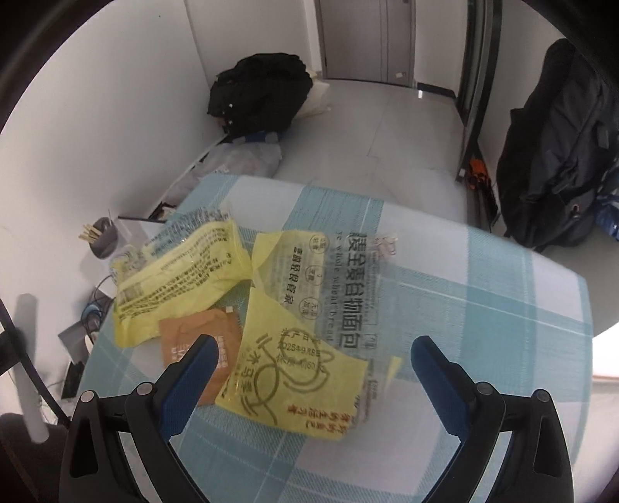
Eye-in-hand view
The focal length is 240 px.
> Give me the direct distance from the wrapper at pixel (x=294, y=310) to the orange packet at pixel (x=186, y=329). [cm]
About 8 centimeters.
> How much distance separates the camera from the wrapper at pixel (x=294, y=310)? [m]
It's roughly 0.13 meters from the lens.
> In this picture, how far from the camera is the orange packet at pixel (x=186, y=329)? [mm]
About 144 millimeters from the camera.
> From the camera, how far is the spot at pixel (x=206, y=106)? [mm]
The depth is 835 millimeters.
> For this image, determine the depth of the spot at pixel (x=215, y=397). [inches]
Around 5 inches.
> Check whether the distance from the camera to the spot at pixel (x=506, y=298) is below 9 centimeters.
Nope.
